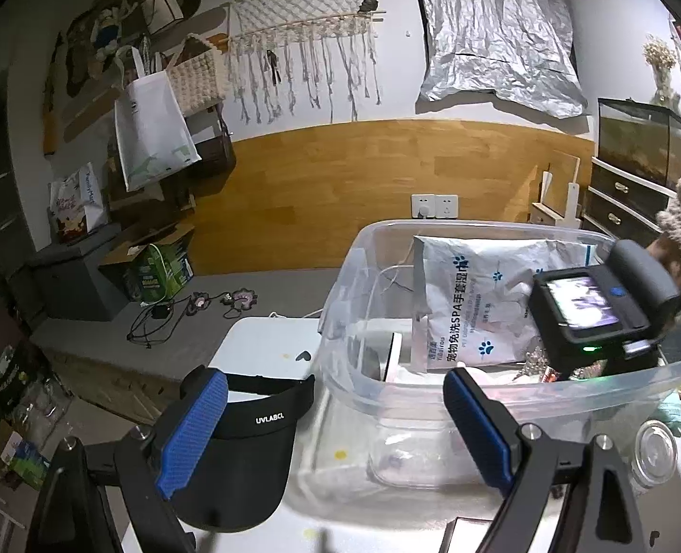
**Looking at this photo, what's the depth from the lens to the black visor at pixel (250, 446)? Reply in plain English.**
It's roughly 0.261 meters from the lens.

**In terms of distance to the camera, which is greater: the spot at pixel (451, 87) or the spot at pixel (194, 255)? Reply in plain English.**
The spot at pixel (194, 255), by depth.

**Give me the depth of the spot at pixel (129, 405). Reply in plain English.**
0.892 meters from the camera.

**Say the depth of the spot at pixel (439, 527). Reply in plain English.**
I'd say 0.200 meters.

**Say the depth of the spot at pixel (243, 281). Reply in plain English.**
Close to 1.111 meters.

